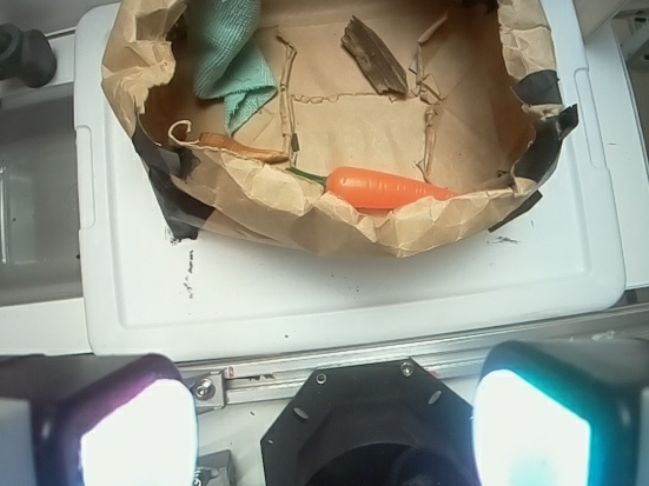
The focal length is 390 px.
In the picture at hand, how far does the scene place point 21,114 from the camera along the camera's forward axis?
0.298 m

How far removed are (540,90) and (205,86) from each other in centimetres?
21.7

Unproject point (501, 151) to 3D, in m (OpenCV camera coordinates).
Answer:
(0.135, -0.070, 0.292)

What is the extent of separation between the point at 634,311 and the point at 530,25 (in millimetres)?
229

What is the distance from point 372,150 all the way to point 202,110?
0.134 metres

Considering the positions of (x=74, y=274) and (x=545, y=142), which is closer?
(x=545, y=142)

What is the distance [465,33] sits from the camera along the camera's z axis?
29.6 cm

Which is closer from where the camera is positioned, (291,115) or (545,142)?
(545,142)

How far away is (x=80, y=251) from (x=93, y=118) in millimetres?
105

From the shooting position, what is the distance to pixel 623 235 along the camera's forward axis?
0.944 feet

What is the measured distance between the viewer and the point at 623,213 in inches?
11.37

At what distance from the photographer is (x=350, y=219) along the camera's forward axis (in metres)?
0.177

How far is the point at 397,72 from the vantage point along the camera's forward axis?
0.287 metres

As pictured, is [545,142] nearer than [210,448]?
Yes

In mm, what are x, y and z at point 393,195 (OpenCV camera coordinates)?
(49, -33, 273)

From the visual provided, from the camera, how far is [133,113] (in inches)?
7.31

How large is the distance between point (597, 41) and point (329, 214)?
0.976ft

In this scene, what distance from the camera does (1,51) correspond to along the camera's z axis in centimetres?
27.2

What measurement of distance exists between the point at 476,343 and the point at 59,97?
37.8cm

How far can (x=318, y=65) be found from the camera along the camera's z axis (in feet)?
0.987

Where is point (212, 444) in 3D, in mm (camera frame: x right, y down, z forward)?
(-80, 145, 273)
